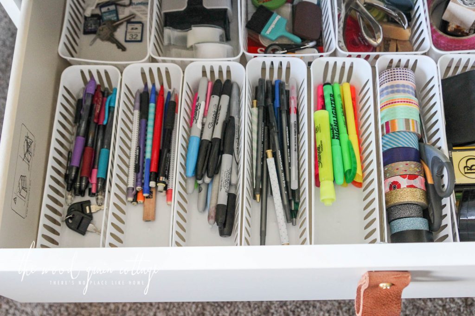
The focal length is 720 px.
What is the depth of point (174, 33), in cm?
94.4
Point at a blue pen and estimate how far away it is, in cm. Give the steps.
Location: (105, 147)
Edge pixels: (98, 204), (114, 87)
Apparent size = √((114 - 98)² + (204 - 87)²) = 118 px
Real size ≈ 14.5 cm
Depth = focal length × real size / apparent size = 720 × 14.5 / 118 = 88.5 cm
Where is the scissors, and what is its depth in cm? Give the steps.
Location: (435, 179)
Edge pixels: (420, 116), (439, 228)
Apparent size = √((439 - 420)² + (228 - 116)²) = 114 px
Real size ≈ 12.7 cm
Depth = focal length × real size / apparent size = 720 × 12.7 / 114 = 80.2 cm
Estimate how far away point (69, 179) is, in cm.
88.2
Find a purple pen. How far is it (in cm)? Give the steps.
Location: (80, 132)
Edge pixels: (70, 186), (92, 78)
Apparent size = √((92 - 70)² + (186 - 78)²) = 110 px
Real size ≈ 13.8 cm
Depth = focal length × real size / apparent size = 720 × 13.8 / 110 = 90.3 cm
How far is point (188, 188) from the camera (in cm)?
87.0
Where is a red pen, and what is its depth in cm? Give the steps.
Location: (157, 137)
Edge pixels: (152, 186), (162, 85)
Apparent size = √((162 - 152)² + (186 - 85)²) = 101 px
Real size ≈ 12.6 cm
Depth = focal length × real size / apparent size = 720 × 12.6 / 101 = 89.8 cm
